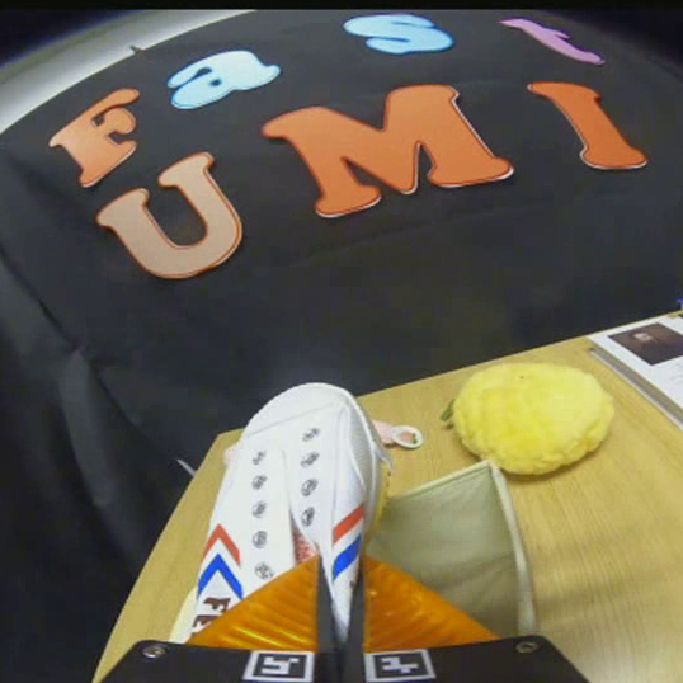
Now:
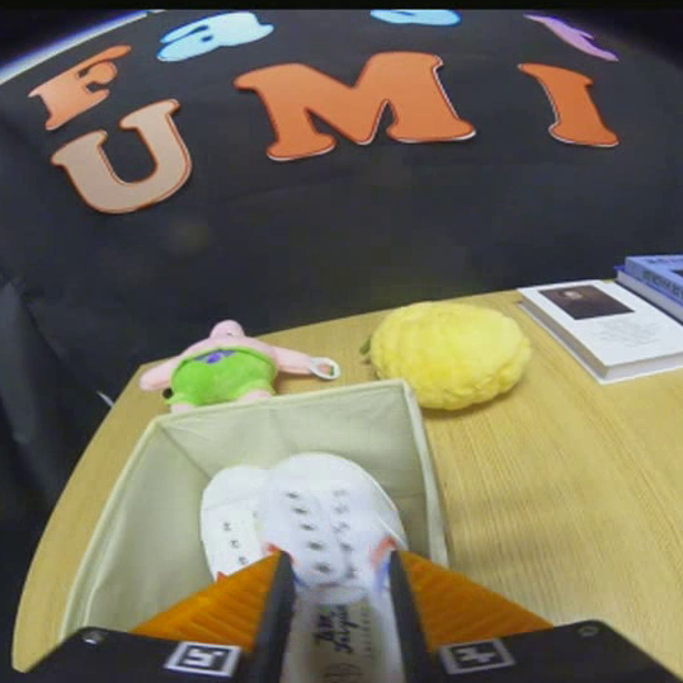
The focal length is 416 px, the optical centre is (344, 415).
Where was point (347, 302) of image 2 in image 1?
[418, 364]
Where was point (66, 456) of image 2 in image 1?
[149, 522]
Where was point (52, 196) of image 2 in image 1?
[105, 259]
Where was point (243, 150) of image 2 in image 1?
[290, 208]
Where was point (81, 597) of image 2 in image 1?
hidden
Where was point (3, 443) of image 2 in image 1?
[78, 509]
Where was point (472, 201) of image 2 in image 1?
[529, 244]
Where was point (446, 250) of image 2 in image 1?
[510, 298]
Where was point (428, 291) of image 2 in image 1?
[496, 345]
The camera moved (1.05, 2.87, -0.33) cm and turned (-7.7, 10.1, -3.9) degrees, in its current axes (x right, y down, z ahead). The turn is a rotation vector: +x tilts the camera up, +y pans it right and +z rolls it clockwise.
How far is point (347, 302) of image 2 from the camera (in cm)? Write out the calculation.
Match in image 1: (418, 364)
Lens distortion: too large to triangulate
Estimated depth ≈ 79.0 cm
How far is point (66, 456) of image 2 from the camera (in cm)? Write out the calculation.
Match in image 1: (149, 522)
Lens distortion: too large to triangulate
Estimated depth ≈ 87.7 cm
